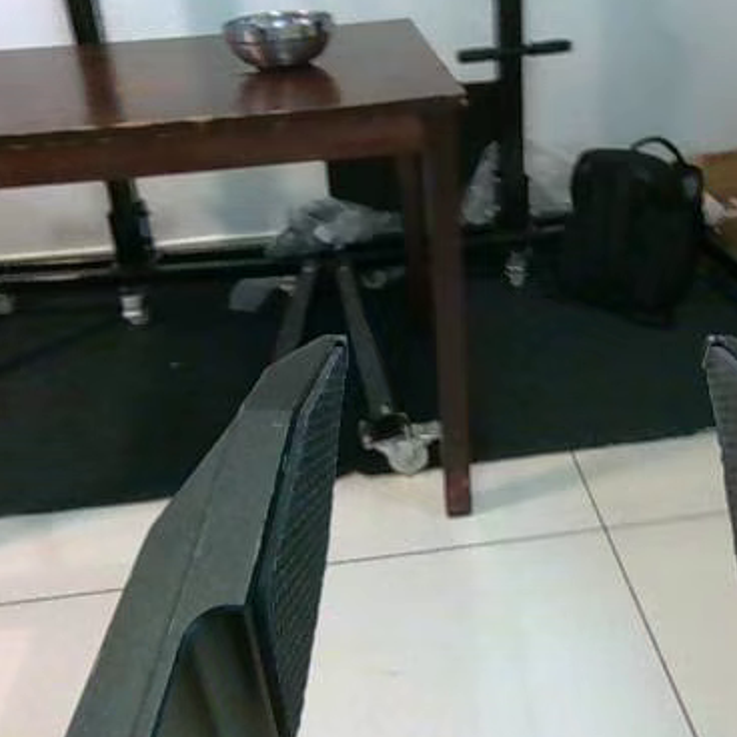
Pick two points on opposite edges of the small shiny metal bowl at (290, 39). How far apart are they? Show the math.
Real size ≈ 13.1 cm
Edges: (229, 44), (329, 37)
Size in the image = √((329 − 229)² + (44 − 37)²) = 100 px
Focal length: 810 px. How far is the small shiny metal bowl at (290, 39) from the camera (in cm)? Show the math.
Depth = focal length × real size / size in the image = 810 × 13.1 / 100 = 106.1 cm
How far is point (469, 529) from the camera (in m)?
1.118
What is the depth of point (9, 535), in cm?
115.1
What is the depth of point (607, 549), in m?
1.068
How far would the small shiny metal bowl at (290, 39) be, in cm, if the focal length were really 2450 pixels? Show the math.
Depth = focal length × real size / size in the image = 2450 × 13.1 / 100 = 320.9 cm
